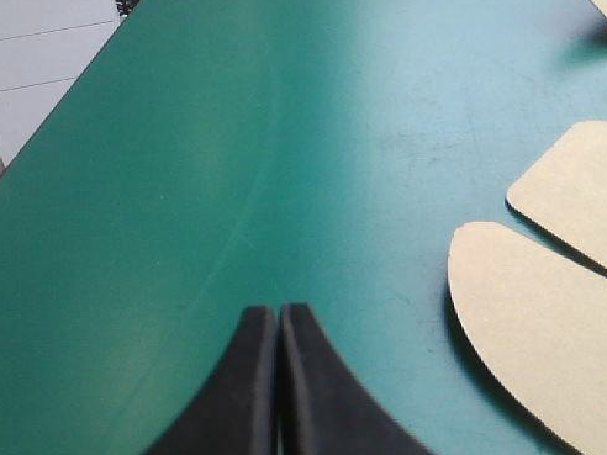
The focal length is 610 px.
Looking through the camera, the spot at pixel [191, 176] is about 17.0 in away.
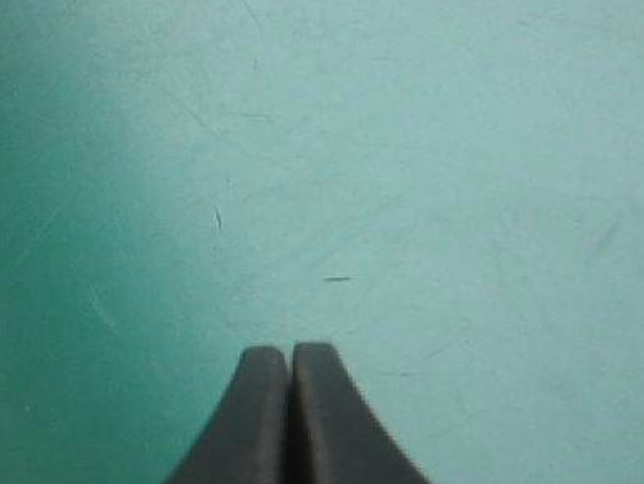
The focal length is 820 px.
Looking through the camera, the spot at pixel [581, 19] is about 13.4 in away.
